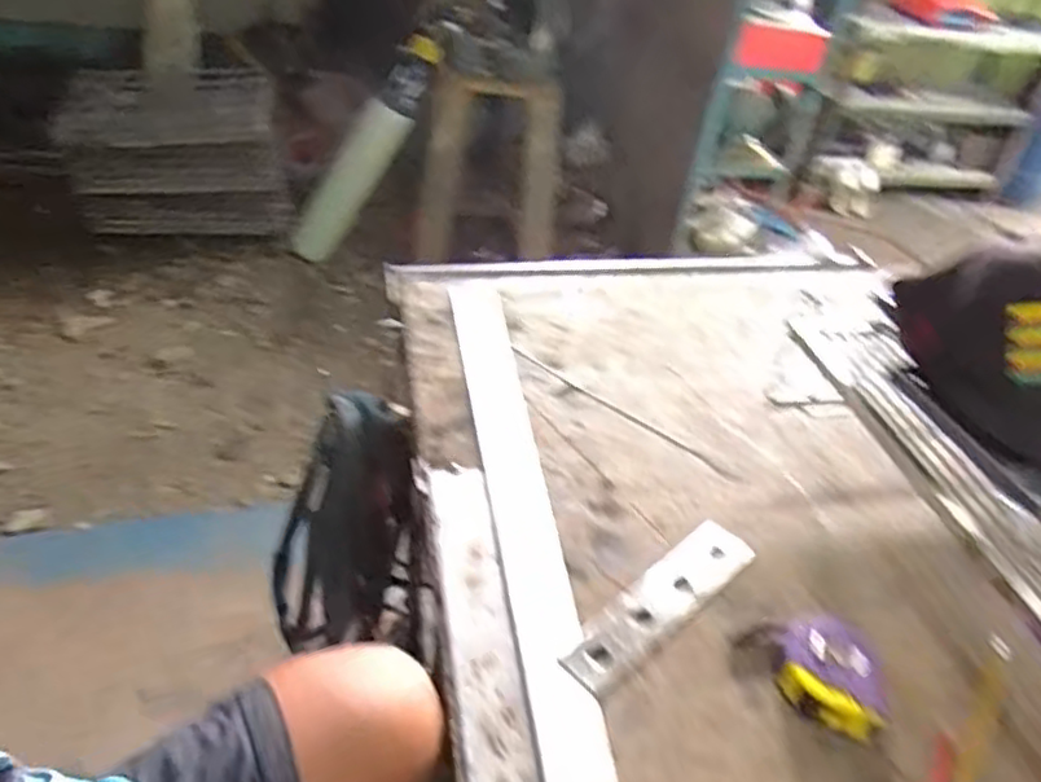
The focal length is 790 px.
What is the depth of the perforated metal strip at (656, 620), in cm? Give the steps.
Edge pixels: (575, 678), (734, 534)
Actual size ≈ 16.7 cm
Size in the image = √((734 - 575)² + (678 - 534)²) = 215 px
Distance = focal length × actual size / size in the image = 790 × 16.7 / 215 = 61.4 cm
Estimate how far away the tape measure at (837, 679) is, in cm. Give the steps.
Edge pixels: (832, 617), (832, 730)
Actual size ≈ 8.0 cm
Size in the image = 730 - 617 = 113 px
Distance = focal length × actual size / size in the image = 790 × 8.0 / 113 = 55.9 cm
